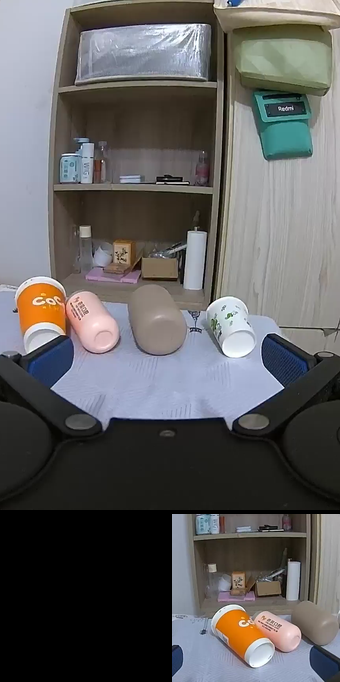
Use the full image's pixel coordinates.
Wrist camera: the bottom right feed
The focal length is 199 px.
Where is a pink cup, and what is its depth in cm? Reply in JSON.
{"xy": [277, 630], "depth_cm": 39.7}
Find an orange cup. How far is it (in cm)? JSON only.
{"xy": [241, 637], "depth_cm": 36.8}
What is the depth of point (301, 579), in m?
0.869
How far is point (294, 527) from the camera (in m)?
0.902
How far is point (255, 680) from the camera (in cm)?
33.1
